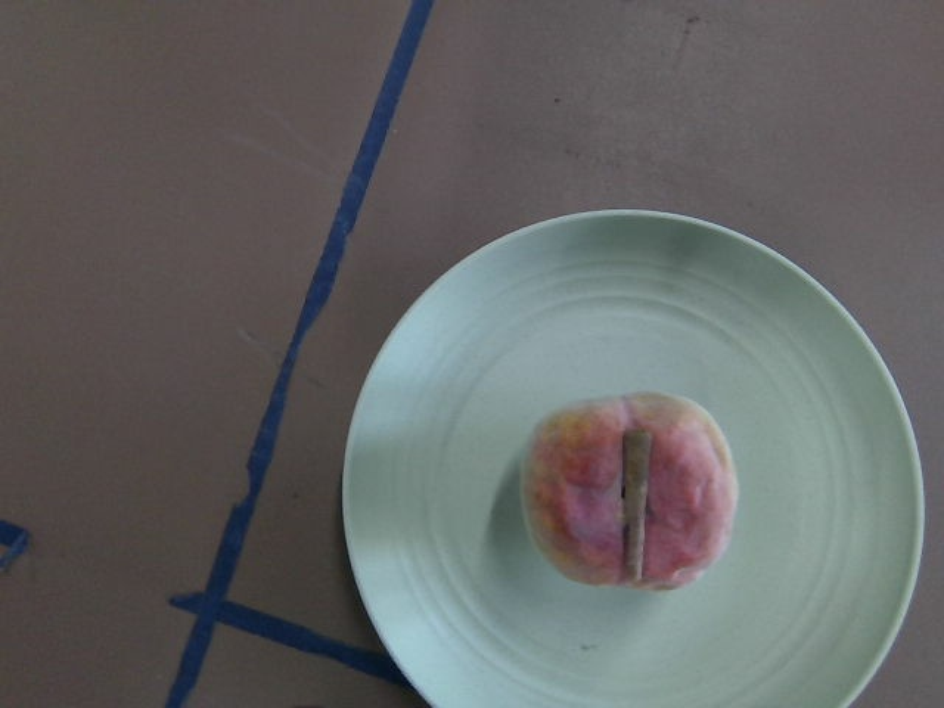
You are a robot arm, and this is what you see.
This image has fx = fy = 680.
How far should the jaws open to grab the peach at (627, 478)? roughly 7.3cm
